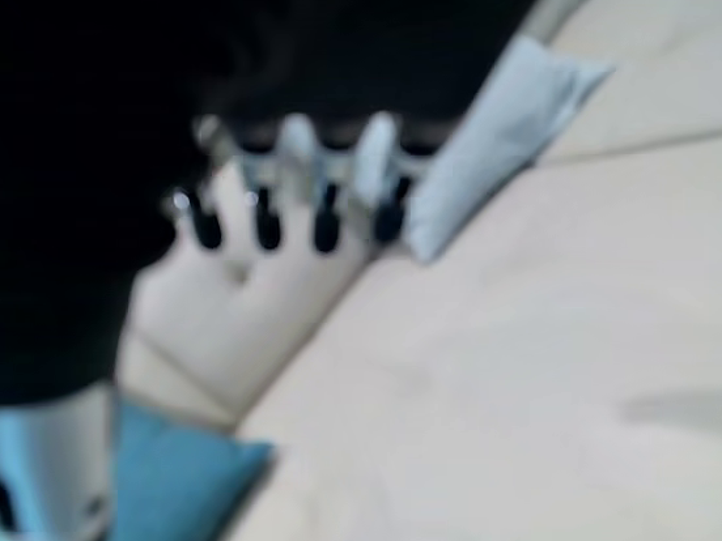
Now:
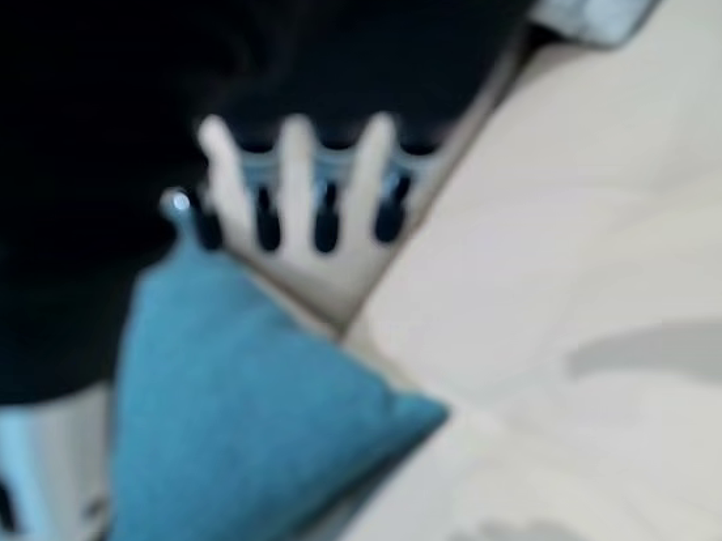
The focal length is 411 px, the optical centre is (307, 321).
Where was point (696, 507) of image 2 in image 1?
out of view
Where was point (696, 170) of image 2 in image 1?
[432, 394]
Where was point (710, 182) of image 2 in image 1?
[434, 407]
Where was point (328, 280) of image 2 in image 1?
[226, 385]
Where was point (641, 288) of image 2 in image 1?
[388, 473]
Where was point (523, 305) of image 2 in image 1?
[336, 461]
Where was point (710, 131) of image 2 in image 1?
[446, 366]
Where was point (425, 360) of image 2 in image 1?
[275, 487]
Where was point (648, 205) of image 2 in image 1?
[406, 409]
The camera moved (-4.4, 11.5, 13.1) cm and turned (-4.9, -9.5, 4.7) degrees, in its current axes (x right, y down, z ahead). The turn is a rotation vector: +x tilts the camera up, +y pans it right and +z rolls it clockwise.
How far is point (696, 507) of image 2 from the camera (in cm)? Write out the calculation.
Match in image 1: out of view, so can't triangulate
Depth by eye ~ 16.1 cm
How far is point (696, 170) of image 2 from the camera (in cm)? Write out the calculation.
Match in image 1: (432, 394)
Lens distortion: small
With the camera's turn undone = (432, 394) rotated by (4.9, 9.5, -4.7) degrees = (514, 348)
Parallax in x = 514 - 696 = -182 px
Pixels from centre = 514 - 307 = 207 px
Depth = (focal length * move right - pixels from centre * move ahead) / parallax = (411 * (-4.4) - 207 * 13.1) / (-182) = (-1808.4 - 2711.7) / (-182) = -4520.1 / (-182) = 24.8 cm
